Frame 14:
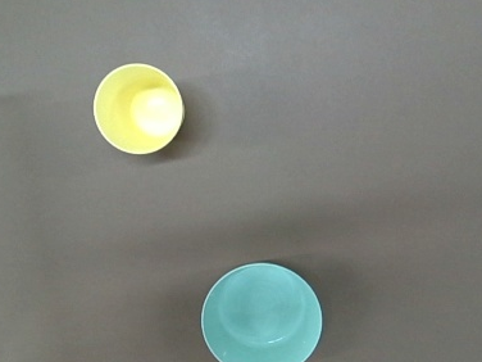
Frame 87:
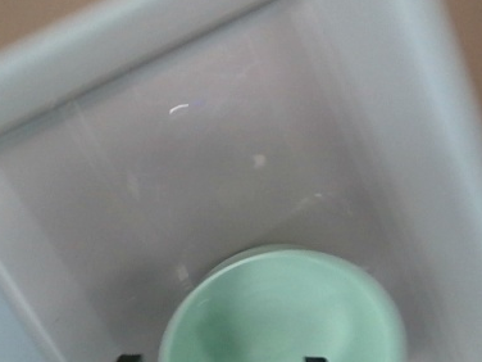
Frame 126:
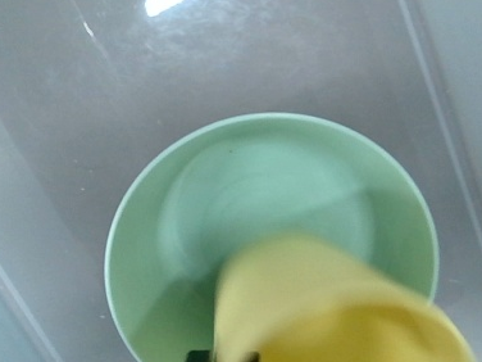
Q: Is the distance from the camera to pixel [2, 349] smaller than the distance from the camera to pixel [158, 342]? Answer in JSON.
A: {"answer": false}
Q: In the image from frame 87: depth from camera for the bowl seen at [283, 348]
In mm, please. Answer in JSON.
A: {"answer_mm": 293}
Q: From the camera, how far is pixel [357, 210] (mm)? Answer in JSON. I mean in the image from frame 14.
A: {"answer_mm": 516}
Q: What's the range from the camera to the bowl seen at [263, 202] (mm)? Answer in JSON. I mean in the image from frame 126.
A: {"answer_mm": 216}
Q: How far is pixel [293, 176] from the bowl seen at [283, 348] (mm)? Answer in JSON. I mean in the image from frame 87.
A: {"answer_mm": 104}
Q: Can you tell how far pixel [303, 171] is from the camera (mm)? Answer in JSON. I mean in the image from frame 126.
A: {"answer_mm": 212}
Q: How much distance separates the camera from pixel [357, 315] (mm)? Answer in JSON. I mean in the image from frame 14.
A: {"answer_mm": 534}
